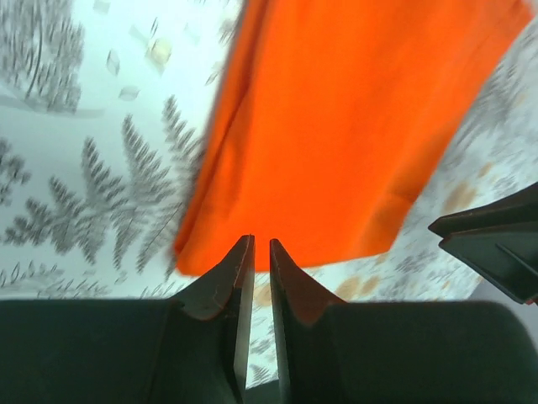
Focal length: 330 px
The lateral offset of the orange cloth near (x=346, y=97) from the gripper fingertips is 0.048 m to the right.
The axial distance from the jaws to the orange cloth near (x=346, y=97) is 0.081 m.
